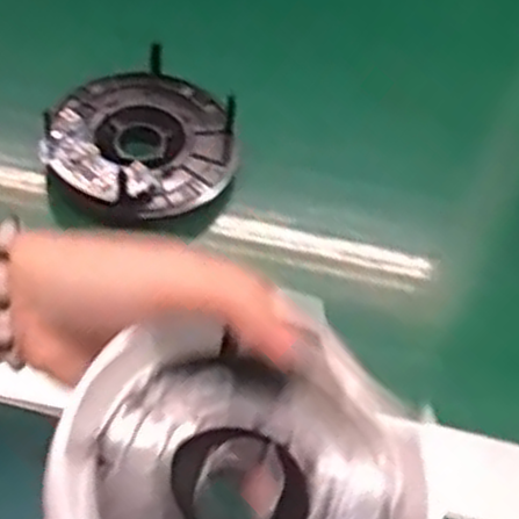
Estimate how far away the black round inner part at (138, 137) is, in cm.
47.4
